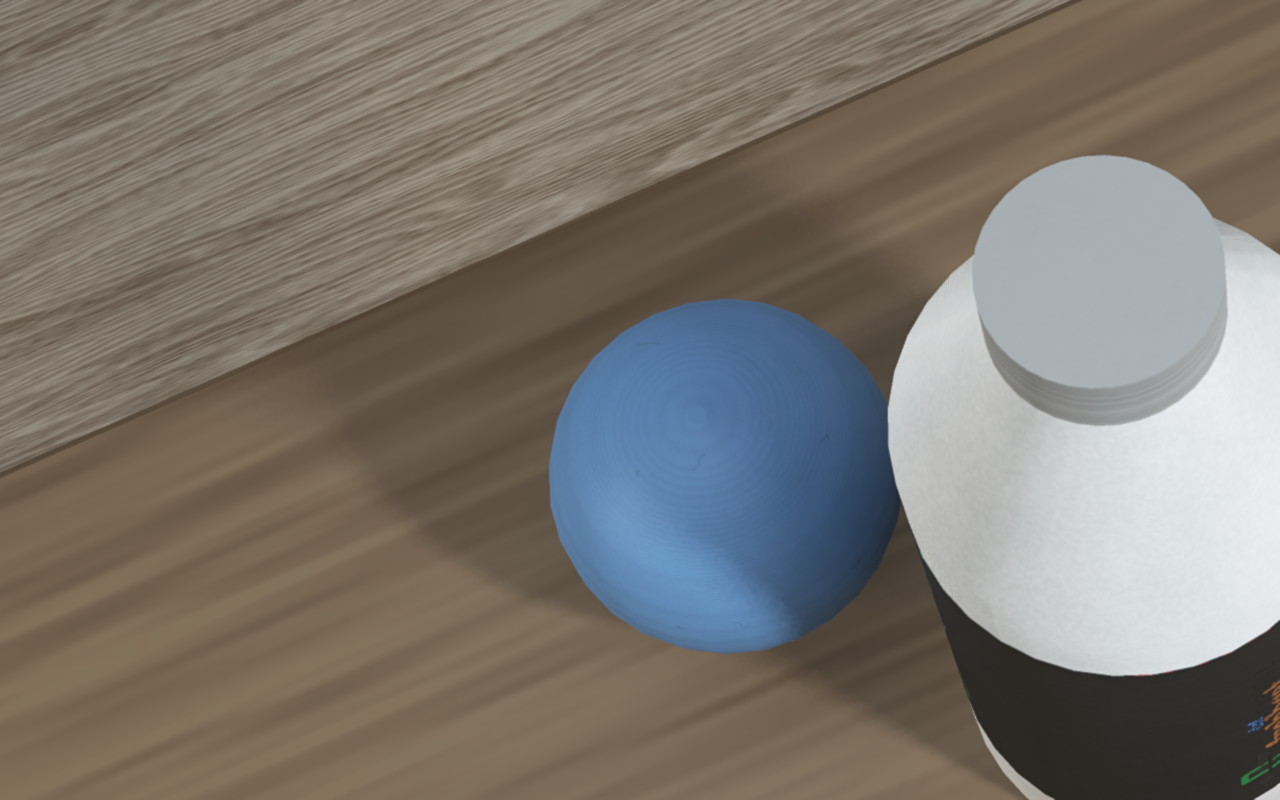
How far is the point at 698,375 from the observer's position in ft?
1.79

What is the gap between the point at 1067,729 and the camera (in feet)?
1.66

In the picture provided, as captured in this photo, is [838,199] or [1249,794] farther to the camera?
[838,199]

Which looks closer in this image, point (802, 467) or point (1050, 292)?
point (1050, 292)

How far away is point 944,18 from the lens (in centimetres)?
163.7

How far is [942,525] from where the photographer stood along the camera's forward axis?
0.46 m

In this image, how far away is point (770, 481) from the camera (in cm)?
54.0

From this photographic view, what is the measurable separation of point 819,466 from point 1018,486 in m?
0.10

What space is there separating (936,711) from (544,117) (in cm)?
109.8

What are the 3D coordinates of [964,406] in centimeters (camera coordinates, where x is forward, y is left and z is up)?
(44.9, -4.1, -0.1)

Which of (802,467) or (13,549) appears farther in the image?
(13,549)

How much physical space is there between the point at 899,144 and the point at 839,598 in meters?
0.10

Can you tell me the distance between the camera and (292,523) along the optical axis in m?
0.61

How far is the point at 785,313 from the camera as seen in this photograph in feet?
1.84

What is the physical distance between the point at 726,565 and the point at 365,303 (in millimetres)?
1107

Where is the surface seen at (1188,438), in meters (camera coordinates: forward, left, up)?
(0.436, -0.068, -0.005)

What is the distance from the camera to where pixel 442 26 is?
66.25 inches
